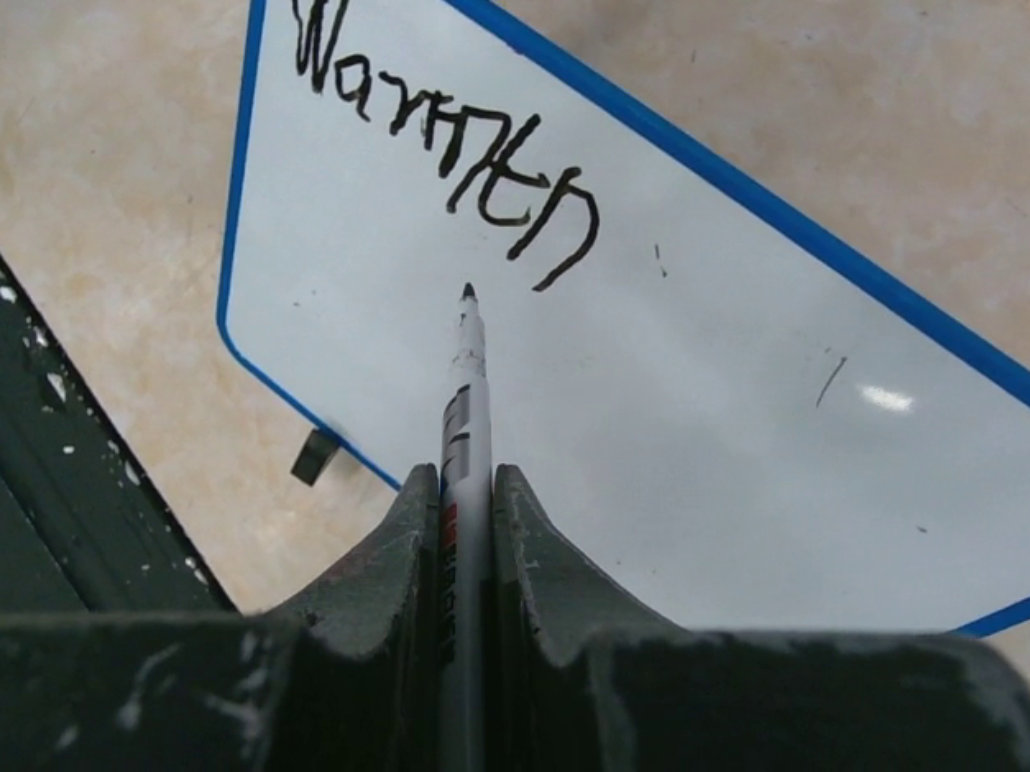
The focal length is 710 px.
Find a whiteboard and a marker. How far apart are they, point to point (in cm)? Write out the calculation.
Whiteboard: pixel (799, 459), depth ~ 21.6 cm
Marker: pixel (465, 464), depth ~ 13.2 cm
Gap across the image ~ 9.9 cm
Depth gap = 21.6 - 13.2 = 8.4 cm
Total distance = sqrt(gap across the image**2 + depth gap**2) = sqrt(9.9**2 + 8.4**2) = 13.0 cm
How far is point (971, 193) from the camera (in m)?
0.338
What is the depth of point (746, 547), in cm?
24.6
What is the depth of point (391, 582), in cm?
8.2
